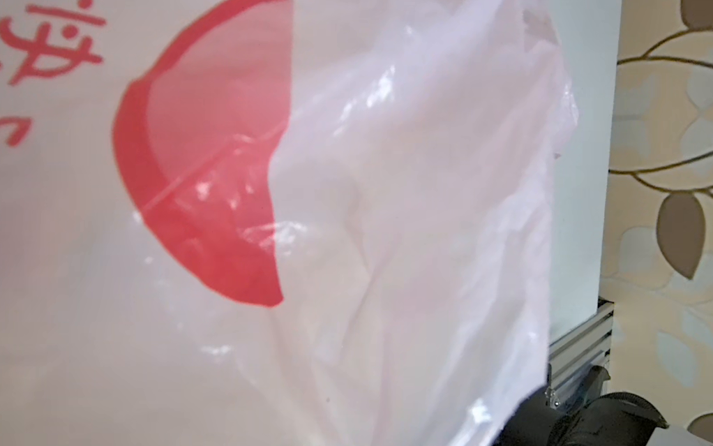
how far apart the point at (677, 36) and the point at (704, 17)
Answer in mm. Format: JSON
{"result_mm": 31}
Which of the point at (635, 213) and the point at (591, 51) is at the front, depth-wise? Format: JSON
{"result": "point at (591, 51)"}
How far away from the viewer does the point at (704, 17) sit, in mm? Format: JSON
{"result_mm": 621}
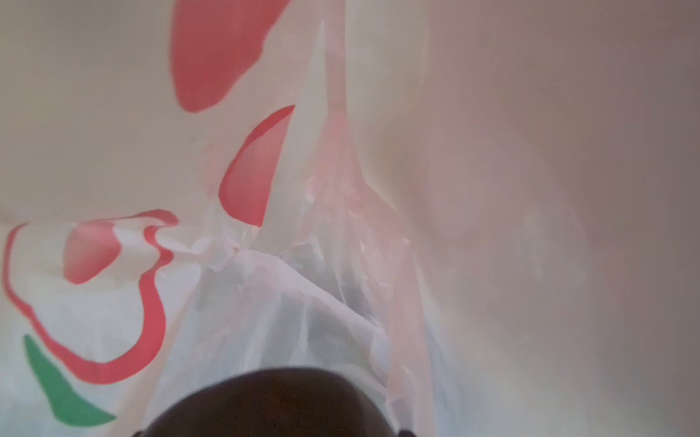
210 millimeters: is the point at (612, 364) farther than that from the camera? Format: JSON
{"result": false}
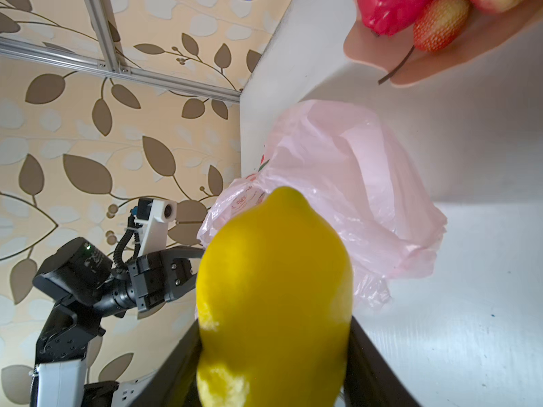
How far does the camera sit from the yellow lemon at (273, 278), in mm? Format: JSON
{"result_mm": 72}
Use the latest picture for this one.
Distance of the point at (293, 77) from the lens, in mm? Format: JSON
{"result_mm": 498}
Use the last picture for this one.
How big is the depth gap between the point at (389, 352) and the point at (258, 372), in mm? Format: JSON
{"result_mm": 210}
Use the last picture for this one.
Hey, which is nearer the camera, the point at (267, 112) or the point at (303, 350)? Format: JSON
{"result": "point at (303, 350)"}
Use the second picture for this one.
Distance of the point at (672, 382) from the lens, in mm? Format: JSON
{"result_mm": 126}
